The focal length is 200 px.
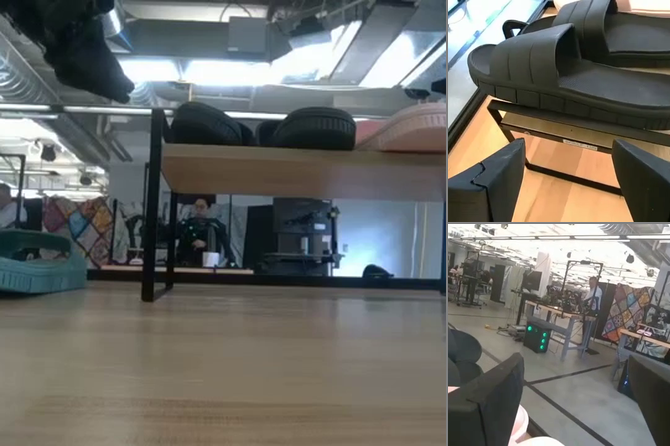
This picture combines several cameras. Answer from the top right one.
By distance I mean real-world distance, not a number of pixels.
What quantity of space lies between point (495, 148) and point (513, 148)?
30.2 centimetres

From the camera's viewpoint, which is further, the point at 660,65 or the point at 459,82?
the point at 459,82

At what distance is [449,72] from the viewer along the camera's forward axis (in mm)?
1823

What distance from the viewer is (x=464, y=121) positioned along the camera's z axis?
393 mm

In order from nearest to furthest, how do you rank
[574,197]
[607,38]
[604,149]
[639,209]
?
1. [639,209]
2. [604,149]
3. [607,38]
4. [574,197]

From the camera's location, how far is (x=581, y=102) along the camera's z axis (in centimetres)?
17.2

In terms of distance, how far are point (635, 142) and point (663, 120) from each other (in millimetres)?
32

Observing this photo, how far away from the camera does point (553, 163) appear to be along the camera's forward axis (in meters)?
0.342

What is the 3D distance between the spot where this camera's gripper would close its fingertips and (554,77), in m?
0.077

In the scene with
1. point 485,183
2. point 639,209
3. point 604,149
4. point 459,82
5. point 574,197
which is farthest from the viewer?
point 459,82

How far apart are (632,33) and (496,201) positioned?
0.842 ft

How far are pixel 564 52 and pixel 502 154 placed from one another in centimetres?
17.7

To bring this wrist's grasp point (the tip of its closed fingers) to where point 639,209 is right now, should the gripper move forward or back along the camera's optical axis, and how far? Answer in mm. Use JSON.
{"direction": "back", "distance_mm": 29}

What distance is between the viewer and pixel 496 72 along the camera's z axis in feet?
0.608

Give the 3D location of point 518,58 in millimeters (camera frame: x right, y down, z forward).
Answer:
(-36, -46, 175)

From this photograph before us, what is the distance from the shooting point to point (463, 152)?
14.44 inches

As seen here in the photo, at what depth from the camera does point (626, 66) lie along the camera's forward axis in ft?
0.799

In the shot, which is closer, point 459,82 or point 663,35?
point 663,35

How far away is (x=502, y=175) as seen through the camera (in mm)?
68

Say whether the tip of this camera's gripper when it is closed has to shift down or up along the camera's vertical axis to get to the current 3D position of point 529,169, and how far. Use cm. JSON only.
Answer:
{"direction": "down", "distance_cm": 7.9}

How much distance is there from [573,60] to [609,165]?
0.189 meters

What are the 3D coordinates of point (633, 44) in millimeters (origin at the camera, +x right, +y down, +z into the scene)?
(89, -80, 242)

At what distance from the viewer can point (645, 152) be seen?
8.9cm

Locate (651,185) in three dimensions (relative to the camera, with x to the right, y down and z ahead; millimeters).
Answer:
(33, 27, 72)

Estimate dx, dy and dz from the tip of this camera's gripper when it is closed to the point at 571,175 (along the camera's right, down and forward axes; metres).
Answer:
(0.014, 0.085, 0.217)

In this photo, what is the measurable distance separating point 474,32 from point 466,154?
7.132 ft

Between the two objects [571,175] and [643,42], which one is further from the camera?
[571,175]
